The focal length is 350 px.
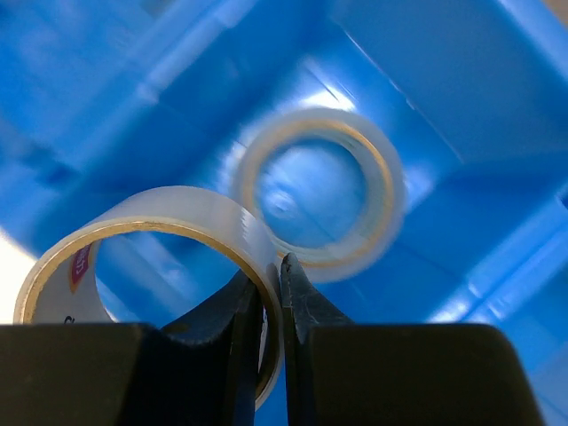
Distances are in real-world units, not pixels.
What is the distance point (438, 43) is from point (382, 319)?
136mm

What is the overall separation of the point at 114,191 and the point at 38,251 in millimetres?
41

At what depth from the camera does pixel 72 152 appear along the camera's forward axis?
13.1 cm

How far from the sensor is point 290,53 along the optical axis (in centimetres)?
21.4

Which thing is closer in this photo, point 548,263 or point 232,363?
point 232,363

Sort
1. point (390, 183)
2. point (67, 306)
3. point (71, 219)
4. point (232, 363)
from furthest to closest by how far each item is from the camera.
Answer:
point (390, 183), point (71, 219), point (67, 306), point (232, 363)

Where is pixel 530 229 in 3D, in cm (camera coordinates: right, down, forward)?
(9.4, 0.5, 13.4)

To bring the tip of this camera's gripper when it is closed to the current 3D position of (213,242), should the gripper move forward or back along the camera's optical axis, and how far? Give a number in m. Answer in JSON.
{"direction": "back", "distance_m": 0.046}

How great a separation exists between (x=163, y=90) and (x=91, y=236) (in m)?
0.067

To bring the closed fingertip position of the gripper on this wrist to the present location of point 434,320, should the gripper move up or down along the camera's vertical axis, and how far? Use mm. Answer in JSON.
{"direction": "down", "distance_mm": 22}

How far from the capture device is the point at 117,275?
22.3 centimetres

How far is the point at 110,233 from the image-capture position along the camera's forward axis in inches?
3.95

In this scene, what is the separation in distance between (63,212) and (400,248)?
0.565 ft

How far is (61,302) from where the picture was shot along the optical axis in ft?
0.398

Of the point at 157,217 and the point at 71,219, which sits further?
the point at 71,219

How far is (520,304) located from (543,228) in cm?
3.1

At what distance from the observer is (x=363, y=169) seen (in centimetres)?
23.0

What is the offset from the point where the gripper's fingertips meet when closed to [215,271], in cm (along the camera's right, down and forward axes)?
(-4.3, 1.9, 8.9)

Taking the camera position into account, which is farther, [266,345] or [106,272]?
[106,272]

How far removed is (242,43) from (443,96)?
0.119m

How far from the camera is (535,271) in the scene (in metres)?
0.134

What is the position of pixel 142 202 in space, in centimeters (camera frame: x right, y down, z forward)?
(-4.8, -0.4, 11.7)

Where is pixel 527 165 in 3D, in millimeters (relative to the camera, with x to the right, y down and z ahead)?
(116, -24, 167)

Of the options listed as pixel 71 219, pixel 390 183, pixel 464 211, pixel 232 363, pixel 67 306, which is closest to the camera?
pixel 232 363

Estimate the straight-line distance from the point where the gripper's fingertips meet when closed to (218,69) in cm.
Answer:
8.8

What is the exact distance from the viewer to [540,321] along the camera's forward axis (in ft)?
0.820

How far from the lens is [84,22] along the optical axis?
0.740ft
